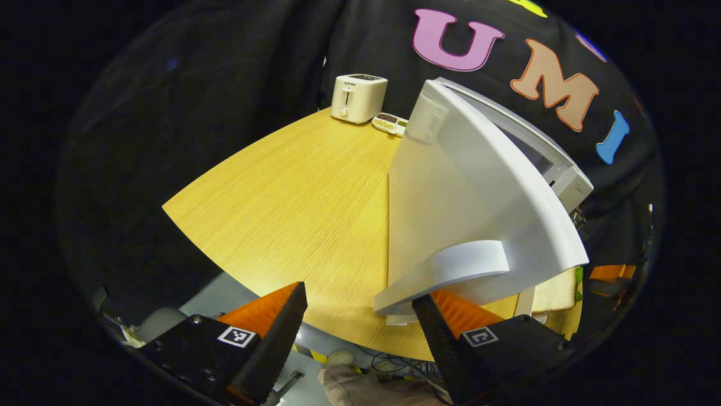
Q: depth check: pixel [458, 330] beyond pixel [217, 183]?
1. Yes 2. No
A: 2. No
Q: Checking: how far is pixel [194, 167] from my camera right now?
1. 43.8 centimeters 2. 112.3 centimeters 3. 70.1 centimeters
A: 1. 43.8 centimeters
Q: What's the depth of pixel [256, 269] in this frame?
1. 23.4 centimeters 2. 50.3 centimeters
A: 1. 23.4 centimeters
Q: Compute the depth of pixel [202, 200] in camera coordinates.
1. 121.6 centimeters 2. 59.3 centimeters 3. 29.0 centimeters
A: 3. 29.0 centimeters
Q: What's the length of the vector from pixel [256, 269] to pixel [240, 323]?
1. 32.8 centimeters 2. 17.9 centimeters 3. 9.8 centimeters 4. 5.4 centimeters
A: 2. 17.9 centimeters
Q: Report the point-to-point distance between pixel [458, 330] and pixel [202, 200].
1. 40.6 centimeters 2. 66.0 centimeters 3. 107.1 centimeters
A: 1. 40.6 centimeters
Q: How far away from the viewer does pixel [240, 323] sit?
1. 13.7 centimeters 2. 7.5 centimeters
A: 2. 7.5 centimeters
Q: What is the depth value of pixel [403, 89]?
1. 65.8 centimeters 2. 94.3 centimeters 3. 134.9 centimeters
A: 1. 65.8 centimeters
